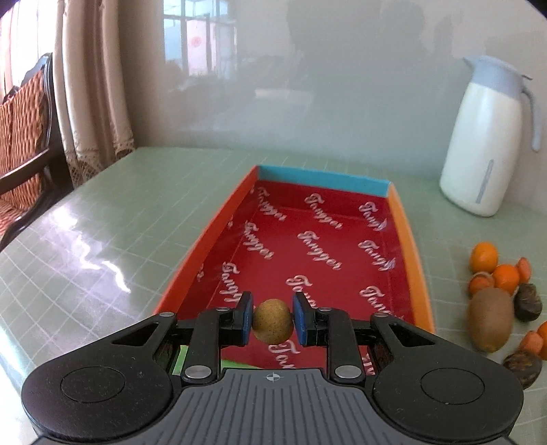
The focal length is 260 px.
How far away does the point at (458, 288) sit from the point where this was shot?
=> around 21.1 centimeters
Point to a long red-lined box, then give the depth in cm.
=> (318, 240), 27.1 centimeters
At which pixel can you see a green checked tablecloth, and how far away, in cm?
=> There isn't a green checked tablecloth in this view.
